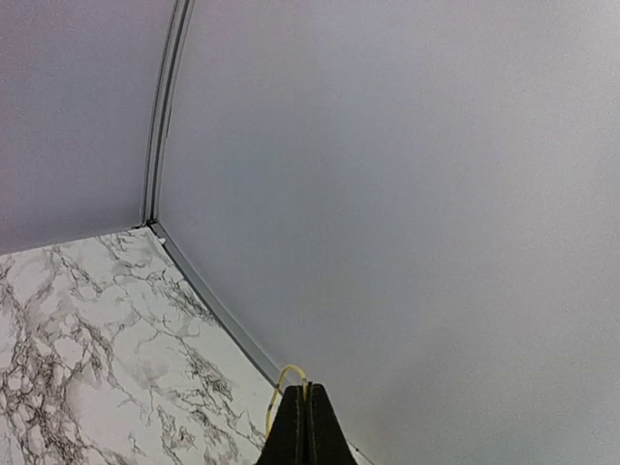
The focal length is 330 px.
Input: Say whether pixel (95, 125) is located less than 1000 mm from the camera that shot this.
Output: yes
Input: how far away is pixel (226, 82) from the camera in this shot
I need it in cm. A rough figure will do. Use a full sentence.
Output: Looking through the camera, pixel (226, 82) is about 48 cm away.
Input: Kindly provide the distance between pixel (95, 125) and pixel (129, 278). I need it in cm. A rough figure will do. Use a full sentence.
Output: Measured in 3D, the distance from pixel (95, 125) to pixel (129, 278) is 31 cm.
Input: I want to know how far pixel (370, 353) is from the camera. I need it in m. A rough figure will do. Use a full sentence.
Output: The camera sees pixel (370, 353) at a depth of 0.36 m.
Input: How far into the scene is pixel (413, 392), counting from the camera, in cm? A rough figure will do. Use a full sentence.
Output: Pixel (413, 392) sits 33 cm from the camera.
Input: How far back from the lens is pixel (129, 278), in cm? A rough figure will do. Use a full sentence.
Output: From the viewpoint of this photo, pixel (129, 278) is 54 cm away.
